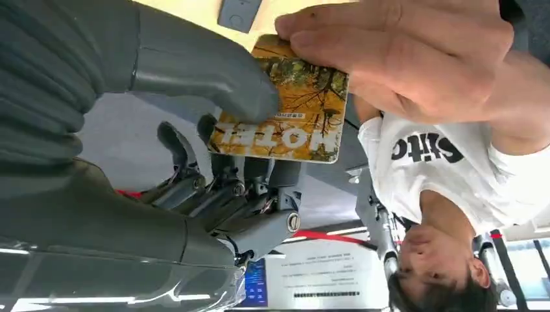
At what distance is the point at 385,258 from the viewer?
5.428 feet

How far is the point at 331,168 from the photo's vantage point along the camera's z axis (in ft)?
11.21
